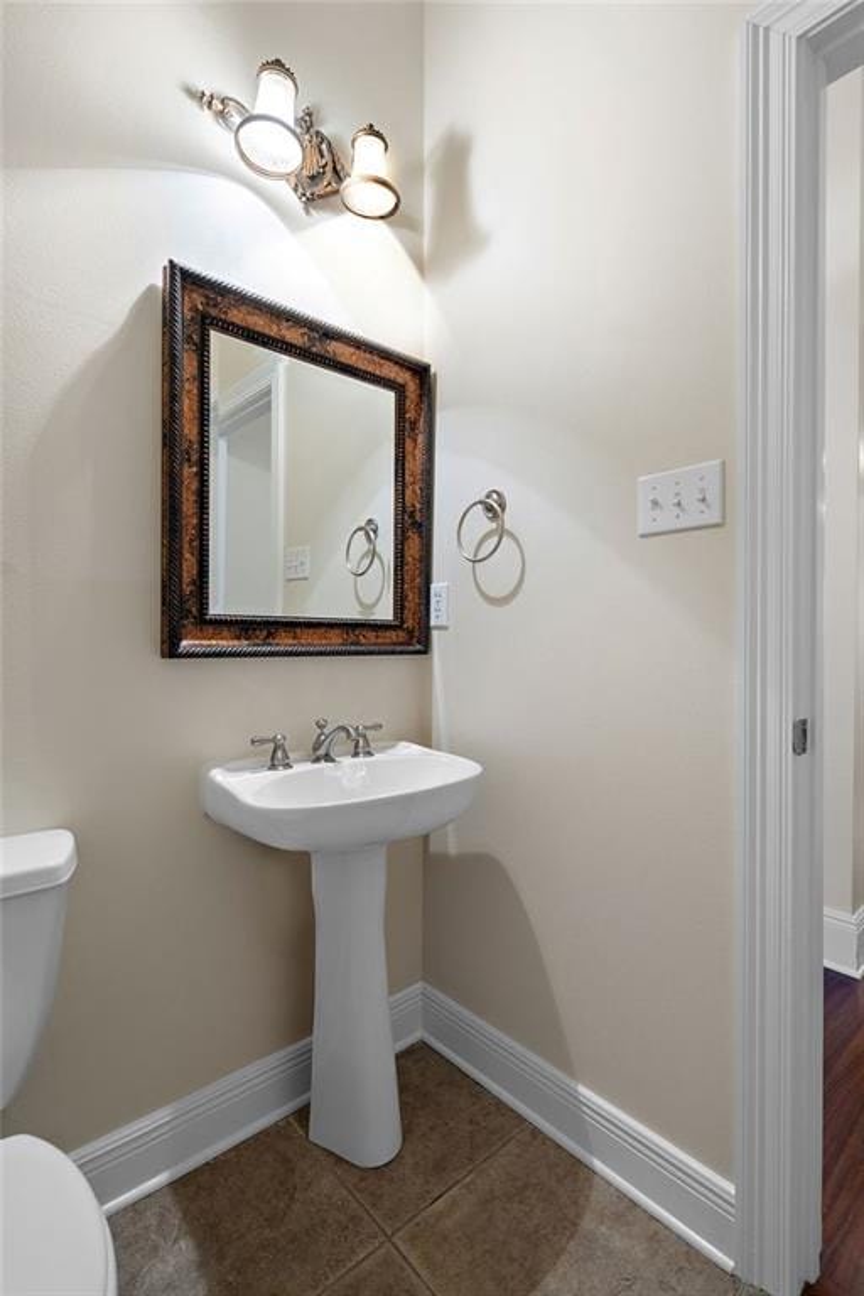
How far apart, point to point, are the ornate mirror frame at x=193, y=475 and the mirror glass at x=299, y=486? Answer: 0.27 metres
Does the camera see the mirror glass at x=299, y=486 from a shorter distance than the white light switch plate at x=682, y=498? Answer: No
How far does the white light switch plate at x=682, y=498 sit from the white porcelain sink basin at x=348, y=908? Answer: 0.98 metres
what depth is point x=662, y=950 at Answer: 1.34 metres
Find the distance between the ornate mirror frame at x=193, y=475 and the camera. Answer: 1.41 metres
If you measured straight from point x=662, y=950 to point x=152, y=998 with a ruler, what would you get? Answer: 0.95 metres
I'd like to know the distance between point x=237, y=920 and point x=853, y=665. Answer: 1.81 metres
